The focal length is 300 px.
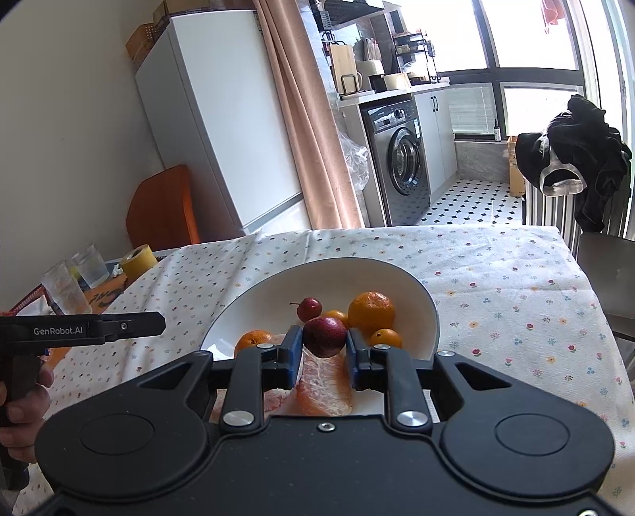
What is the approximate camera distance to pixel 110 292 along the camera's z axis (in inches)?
20.99

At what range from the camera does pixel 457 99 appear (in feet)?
7.08

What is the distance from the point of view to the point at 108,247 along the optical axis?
3.647 feet

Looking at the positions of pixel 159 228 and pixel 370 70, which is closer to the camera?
pixel 159 228

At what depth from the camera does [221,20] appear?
77.4 centimetres

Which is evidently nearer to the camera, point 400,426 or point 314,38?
point 400,426

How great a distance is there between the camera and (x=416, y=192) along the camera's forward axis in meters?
1.90

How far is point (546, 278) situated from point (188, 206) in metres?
1.11

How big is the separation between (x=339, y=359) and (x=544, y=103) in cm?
266.6

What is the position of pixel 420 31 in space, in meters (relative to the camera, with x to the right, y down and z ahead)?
(0.817, -2.002, 1.897)

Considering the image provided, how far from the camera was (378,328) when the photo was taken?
0.24 m

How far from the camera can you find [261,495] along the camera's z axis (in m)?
0.04

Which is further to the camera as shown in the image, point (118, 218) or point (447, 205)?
point (447, 205)

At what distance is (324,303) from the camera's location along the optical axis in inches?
11.76

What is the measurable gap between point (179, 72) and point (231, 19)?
0.31 meters

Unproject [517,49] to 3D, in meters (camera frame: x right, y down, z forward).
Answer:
(1.515, -1.686, 1.503)

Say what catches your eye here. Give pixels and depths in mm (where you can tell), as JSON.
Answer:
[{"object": "smaller orange", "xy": [386, 337]}, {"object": "small dark red apple", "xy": [310, 310]}, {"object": "dark red plum-like fruit", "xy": [324, 336], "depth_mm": 132}, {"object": "front-loading washing machine", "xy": [401, 163], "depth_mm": 1712}, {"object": "wide white bowl", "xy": [431, 314], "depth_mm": 214}, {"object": "white fridge", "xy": [222, 119], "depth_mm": 906}]

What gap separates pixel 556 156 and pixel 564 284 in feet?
2.62
